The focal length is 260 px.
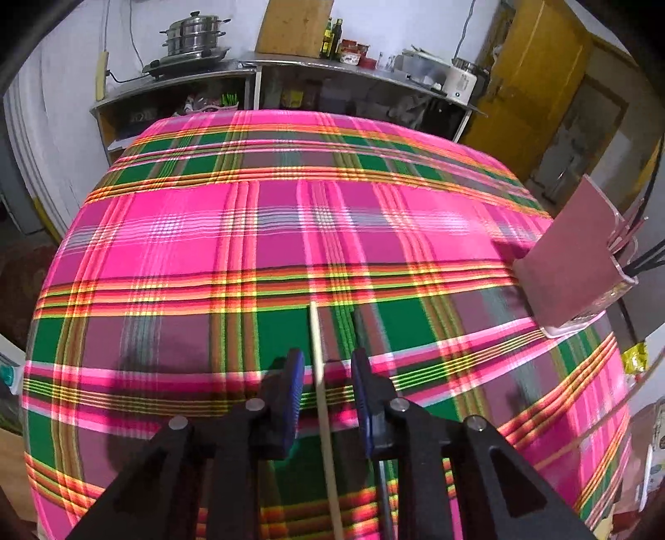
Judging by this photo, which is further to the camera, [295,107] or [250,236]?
[295,107]

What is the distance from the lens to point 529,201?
1.223 ft

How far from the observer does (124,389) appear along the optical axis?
10.5 centimetres

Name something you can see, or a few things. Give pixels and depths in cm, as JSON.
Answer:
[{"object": "pale wooden chopstick", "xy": [322, 386], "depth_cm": 13.5}, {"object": "thin dark chopstick", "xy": [385, 499], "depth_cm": 10.4}, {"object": "pink-and-green plaid tablecloth", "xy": [187, 249], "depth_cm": 16.4}]

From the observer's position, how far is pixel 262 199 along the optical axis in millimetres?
207

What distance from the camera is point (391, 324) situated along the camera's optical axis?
0.541ft

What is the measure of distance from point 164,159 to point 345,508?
361 millimetres

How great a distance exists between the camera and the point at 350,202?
0.739ft

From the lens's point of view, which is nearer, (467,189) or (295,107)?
(467,189)

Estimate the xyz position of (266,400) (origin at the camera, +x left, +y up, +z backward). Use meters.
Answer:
(0.023, -0.040, -0.085)

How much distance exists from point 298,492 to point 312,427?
0.039m

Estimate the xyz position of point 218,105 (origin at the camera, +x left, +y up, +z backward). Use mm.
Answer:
(454, 753, -763)

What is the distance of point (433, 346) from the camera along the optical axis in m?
0.160

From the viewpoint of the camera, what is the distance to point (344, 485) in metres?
0.106

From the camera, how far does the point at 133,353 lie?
11.8 cm

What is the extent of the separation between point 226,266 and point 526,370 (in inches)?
9.92

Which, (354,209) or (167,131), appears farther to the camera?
(167,131)

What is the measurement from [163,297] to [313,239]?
0.379 ft
